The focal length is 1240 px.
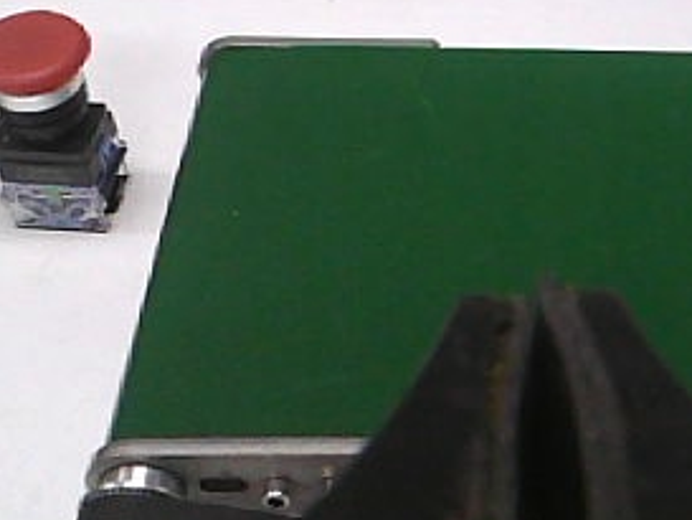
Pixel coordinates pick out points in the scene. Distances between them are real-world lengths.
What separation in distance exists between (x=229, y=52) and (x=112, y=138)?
0.212 ft

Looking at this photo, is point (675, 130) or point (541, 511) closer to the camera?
point (541, 511)

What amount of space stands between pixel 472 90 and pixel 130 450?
158 mm

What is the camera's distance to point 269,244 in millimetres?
366

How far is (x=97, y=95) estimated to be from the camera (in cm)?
51.4

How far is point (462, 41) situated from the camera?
522 mm

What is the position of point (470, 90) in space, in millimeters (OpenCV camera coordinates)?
(40, -55, 403)

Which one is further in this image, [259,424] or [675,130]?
[675,130]

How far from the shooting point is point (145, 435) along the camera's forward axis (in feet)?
1.074

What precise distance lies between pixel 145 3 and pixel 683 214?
0.282m

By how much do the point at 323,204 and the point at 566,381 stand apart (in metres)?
0.277

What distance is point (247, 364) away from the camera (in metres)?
0.339

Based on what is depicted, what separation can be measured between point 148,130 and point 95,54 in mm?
53

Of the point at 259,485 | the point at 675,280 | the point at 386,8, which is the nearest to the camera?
the point at 259,485

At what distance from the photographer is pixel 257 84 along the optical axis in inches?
16.15

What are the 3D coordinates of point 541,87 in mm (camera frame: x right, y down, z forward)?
(63, -56, 402)

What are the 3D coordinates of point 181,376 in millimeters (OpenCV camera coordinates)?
(-42, 29, 338)

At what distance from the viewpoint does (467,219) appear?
0.368 m

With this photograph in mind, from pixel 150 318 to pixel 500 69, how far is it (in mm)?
140

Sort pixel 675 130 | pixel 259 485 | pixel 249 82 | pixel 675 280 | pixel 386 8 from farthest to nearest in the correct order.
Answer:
pixel 386 8 → pixel 249 82 → pixel 675 130 → pixel 675 280 → pixel 259 485

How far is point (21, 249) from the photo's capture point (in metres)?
0.463

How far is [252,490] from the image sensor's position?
0.327m

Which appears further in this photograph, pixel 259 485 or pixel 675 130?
pixel 675 130
